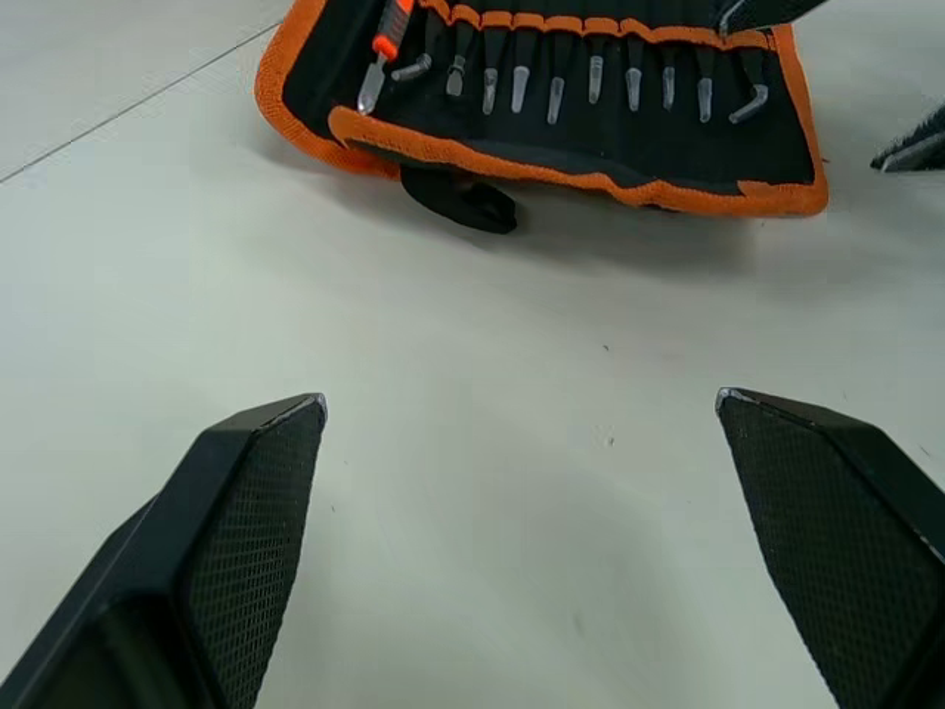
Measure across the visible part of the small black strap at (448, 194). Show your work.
True span ≈ 4.4 cm
Edge pixels: (401, 176), (515, 220)
Apparent span = sqrt((515 - 401)^2 + (220 - 176)^2) = 122 px
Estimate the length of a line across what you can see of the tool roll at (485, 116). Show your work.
True span ≈ 20.7 cm
Edge pixels: (266, 116), (811, 116)
Apparent span = 811 - 266 = 545 px
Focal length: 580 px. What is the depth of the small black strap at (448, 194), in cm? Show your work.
Distance from the camera = focal length * true span / apparent span = 580 * 4.4 / 122 = 20.9 cm
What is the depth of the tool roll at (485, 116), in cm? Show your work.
Distance from the camera = focal length * true span / apparent span = 580 * 20.7 / 545 = 22.0 cm
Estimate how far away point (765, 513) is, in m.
0.088
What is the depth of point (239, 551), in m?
0.066
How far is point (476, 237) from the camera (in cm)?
21.1
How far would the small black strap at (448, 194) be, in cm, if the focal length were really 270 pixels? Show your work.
Distance from the camera = focal length * true span / apparent span = 270 * 4.4 / 122 = 9.7 cm
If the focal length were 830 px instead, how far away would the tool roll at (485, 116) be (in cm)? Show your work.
Distance from the camera = focal length * true span / apparent span = 830 * 20.7 / 545 = 31.5 cm
